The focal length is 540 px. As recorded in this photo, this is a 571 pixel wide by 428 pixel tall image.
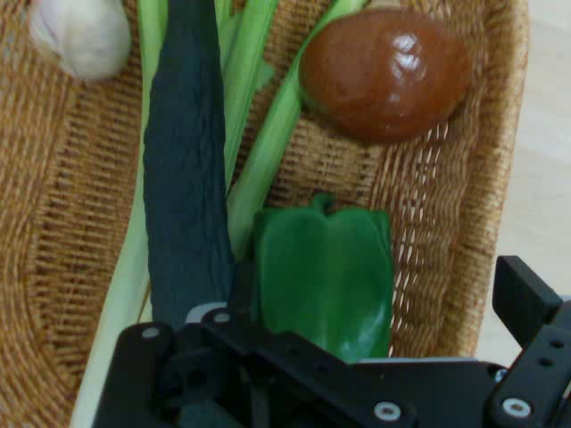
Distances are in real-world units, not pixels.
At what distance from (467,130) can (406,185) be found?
0.147 feet

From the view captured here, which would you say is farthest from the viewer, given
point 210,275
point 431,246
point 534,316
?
point 431,246

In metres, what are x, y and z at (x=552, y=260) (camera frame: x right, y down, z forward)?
(0.146, 0.026, 0.298)

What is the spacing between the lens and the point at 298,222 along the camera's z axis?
0.239 meters

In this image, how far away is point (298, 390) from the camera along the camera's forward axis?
0.107 meters

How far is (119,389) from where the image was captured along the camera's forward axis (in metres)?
0.107

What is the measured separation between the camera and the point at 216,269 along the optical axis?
220mm

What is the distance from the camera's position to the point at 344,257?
0.777ft

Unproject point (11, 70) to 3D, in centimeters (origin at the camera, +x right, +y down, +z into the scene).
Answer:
(-14.1, -7.3, 28.0)

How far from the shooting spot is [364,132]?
0.835ft

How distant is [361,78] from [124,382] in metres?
0.174

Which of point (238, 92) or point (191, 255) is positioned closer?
point (191, 255)

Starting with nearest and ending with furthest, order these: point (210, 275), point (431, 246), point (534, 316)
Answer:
point (534, 316)
point (210, 275)
point (431, 246)

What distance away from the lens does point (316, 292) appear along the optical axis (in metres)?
0.234

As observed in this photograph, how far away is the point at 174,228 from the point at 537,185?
0.205 m

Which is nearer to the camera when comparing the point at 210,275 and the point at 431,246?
the point at 210,275

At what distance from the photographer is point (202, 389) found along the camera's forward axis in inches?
5.13

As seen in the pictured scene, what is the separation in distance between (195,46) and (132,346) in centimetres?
16.1

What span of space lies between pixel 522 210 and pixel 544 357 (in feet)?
0.687

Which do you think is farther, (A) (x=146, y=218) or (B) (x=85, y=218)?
(B) (x=85, y=218)

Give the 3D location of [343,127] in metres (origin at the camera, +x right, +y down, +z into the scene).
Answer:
(0.028, -0.041, 0.257)

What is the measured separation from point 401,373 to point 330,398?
0.079 ft

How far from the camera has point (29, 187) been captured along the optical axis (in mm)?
287
